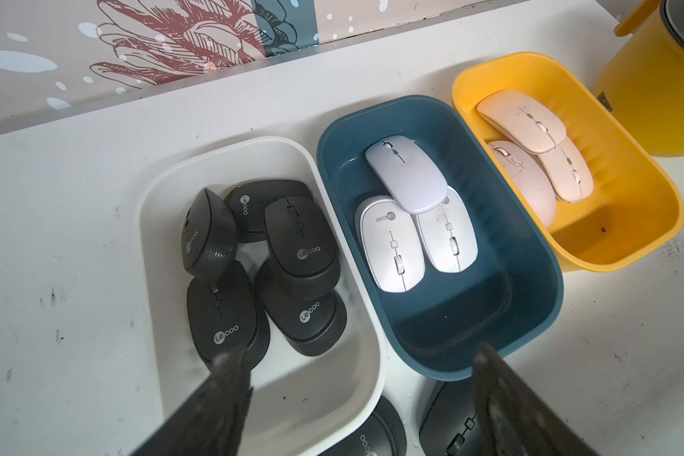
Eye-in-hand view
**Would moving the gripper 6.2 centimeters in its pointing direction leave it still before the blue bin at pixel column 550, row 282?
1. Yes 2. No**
1.

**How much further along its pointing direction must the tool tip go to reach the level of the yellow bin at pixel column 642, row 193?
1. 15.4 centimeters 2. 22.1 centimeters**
2.

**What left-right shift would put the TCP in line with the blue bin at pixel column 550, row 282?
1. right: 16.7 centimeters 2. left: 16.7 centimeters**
1.

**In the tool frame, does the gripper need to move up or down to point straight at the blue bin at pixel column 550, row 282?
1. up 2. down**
2.

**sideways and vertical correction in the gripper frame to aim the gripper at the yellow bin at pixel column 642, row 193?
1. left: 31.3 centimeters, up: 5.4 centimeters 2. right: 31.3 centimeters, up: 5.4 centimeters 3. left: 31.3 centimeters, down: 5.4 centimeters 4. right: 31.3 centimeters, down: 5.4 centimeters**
4.

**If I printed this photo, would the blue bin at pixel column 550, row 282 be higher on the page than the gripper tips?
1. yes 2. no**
1.

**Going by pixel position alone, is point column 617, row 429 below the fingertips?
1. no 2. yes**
2.

